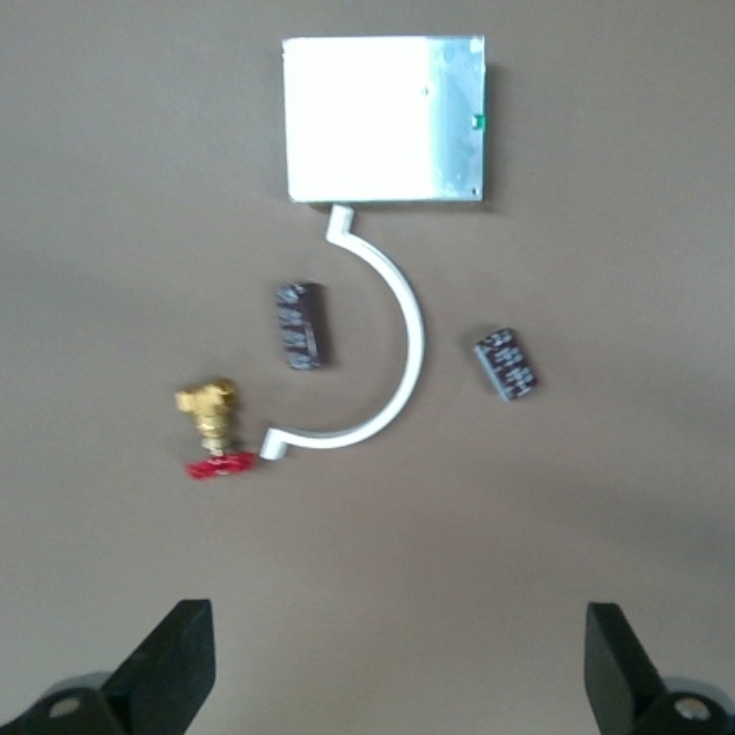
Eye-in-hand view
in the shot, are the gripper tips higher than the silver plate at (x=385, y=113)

No

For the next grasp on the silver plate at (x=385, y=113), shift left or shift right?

Left

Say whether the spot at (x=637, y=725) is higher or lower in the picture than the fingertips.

Lower

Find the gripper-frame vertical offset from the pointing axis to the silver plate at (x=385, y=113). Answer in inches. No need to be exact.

9 inches up

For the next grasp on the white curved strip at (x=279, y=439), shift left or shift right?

Left

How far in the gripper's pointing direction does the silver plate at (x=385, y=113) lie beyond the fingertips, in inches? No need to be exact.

Approx. 10 inches

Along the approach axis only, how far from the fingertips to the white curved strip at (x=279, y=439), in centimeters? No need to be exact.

Approx. 32 centimeters

